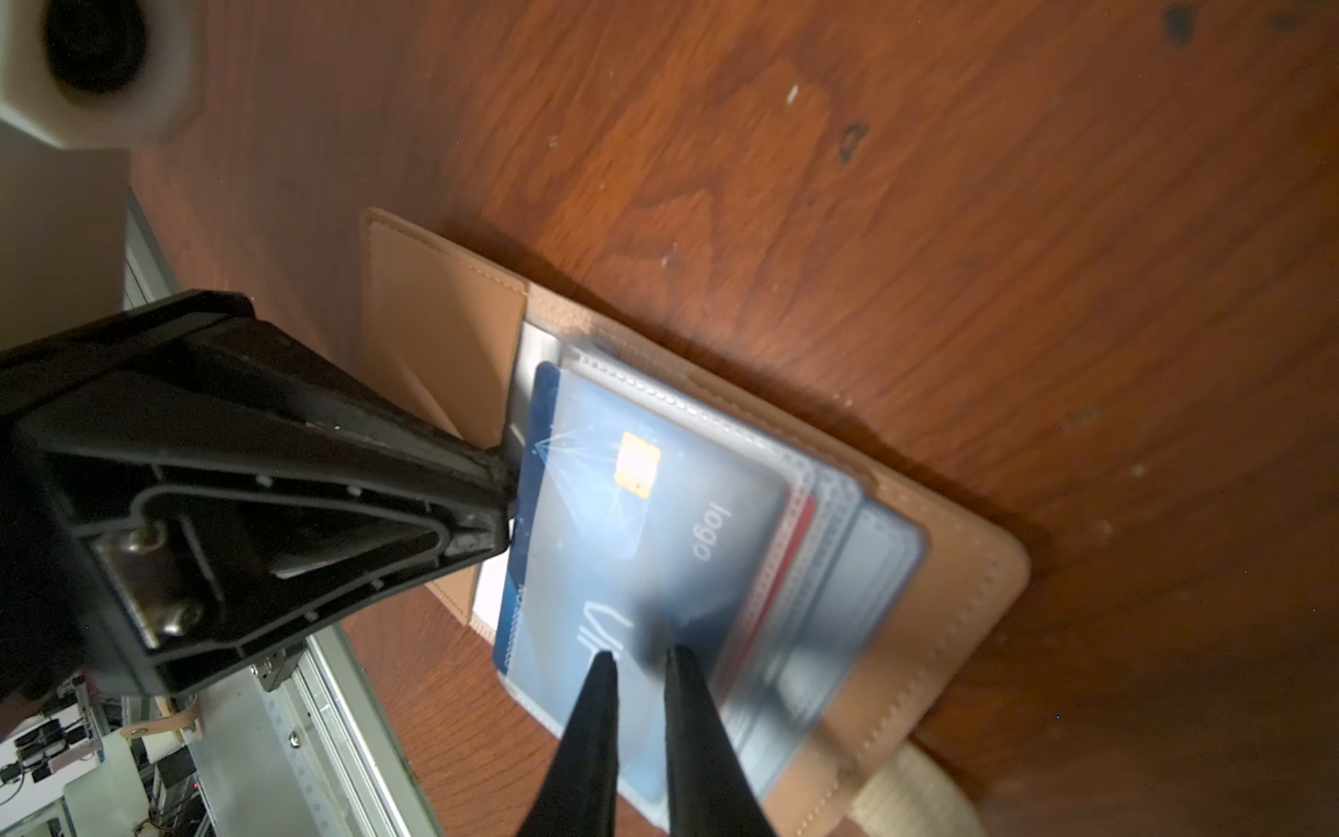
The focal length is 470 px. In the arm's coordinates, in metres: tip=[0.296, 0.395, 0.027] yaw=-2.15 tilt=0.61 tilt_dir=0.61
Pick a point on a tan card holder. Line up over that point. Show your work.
Tan card holder: pixel (964, 580)
Where the gripper would land: (663, 646)
Gap right in the image: about 0.050 m
Gap up in the image: about 0.031 m
Image right, in the arm's axes = (cos(yaw), sin(yaw)) = (cos(-2.15), sin(-2.15)) = (-0.547, -0.837)
Image up, in the arm's axes = (-sin(yaw), cos(yaw)) = (0.837, -0.547)
Move = gap right * image right + gap up * image up = 0.050 * (-0.547, -0.837) + 0.031 * (0.837, -0.547) = (-0.001, -0.059) m
New position = tip + move = (0.296, 0.395) + (-0.001, -0.059) = (0.295, 0.336) m
Length of the move = sqrt((-0.001)^2 + (-0.059)^2) = 0.059 m
Lined up already (within 0.02 m)? 0.059 >= 0.02, so no
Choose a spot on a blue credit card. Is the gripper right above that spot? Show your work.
Blue credit card: pixel (622, 535)
Where the gripper would land: (663, 646)
Gap right in the image: about -0.011 m
Gap up in the image: about 0.022 m
Image right, in the arm's axes = (cos(yaw), sin(yaw)) = (cos(-2.15), sin(-2.15)) = (-0.547, -0.837)
Image up, in the arm's axes = (-sin(yaw), cos(yaw)) = (0.837, -0.547)
Move = gap right * image right + gap up * image up = -0.011 * (-0.547, -0.837) + 0.022 * (0.837, -0.547) = (0.024, -0.003) m
New position = tip + move = (0.296, 0.395) + (0.024, -0.003) = (0.320, 0.392) m
Length of the move = sqrt(0.024^2 + (-0.003)^2) = 0.024 m
Lined up (within 0.02 m)? 0.024 >= 0.02, so no
